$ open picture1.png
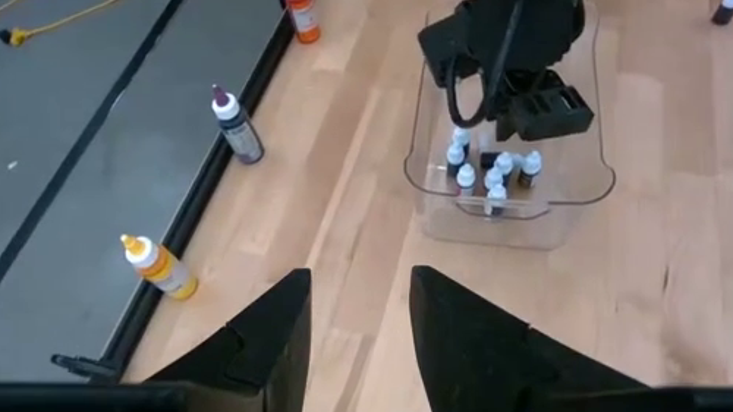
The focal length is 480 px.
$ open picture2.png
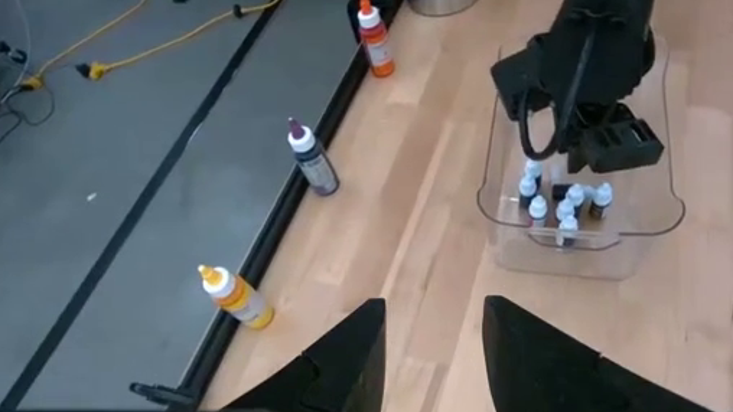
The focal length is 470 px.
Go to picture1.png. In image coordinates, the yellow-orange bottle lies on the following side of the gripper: left.
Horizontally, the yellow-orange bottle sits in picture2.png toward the left.
